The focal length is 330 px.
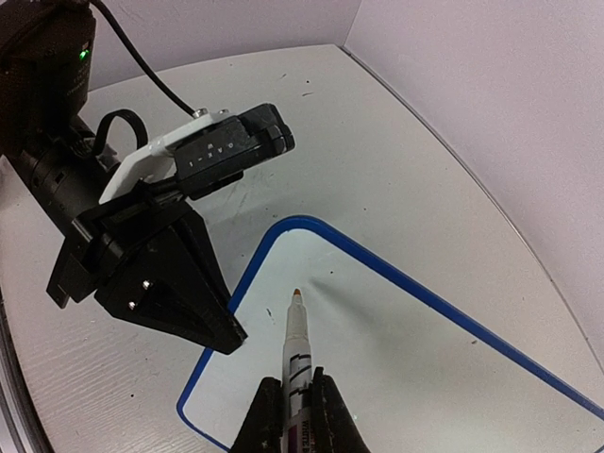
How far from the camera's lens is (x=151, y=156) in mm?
132

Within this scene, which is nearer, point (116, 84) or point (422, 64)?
point (116, 84)

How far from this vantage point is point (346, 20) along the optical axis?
0.64 meters

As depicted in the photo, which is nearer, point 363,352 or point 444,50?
point 363,352

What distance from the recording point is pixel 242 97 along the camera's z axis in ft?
1.58

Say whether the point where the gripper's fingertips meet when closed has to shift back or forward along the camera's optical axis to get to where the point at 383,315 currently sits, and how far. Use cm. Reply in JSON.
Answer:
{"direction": "forward", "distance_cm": 4.8}

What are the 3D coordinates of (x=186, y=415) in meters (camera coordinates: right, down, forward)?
(-0.088, 0.153, 0.224)

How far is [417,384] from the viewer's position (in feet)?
0.49

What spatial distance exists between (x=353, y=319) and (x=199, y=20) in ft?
1.76

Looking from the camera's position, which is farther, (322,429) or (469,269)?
(469,269)

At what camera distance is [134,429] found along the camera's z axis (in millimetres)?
226

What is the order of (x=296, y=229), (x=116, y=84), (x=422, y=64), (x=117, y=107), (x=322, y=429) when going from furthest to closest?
(x=422, y=64)
(x=116, y=84)
(x=117, y=107)
(x=296, y=229)
(x=322, y=429)

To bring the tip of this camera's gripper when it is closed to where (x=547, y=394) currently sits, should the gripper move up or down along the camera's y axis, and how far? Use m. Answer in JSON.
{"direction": "down", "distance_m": 0.042}

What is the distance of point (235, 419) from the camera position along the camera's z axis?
205 mm

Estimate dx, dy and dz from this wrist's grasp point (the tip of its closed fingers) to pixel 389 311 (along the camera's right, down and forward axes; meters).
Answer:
(0.041, -0.013, 0.047)

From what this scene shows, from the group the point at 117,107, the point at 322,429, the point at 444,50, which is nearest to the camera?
the point at 322,429

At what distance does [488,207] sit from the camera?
0.49m

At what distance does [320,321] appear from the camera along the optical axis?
153 millimetres

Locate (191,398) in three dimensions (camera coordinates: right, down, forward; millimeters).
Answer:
(-78, 129, 213)

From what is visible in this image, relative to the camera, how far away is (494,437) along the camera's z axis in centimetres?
14.7

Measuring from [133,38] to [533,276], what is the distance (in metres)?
0.76

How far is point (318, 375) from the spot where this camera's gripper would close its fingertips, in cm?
1.0

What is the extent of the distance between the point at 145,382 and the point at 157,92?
406 millimetres

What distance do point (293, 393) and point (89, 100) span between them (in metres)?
0.51

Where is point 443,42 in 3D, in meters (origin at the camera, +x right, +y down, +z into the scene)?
(0.278, -0.346, 0.500)

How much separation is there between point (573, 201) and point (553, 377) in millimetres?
448

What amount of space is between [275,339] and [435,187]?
1.344 feet
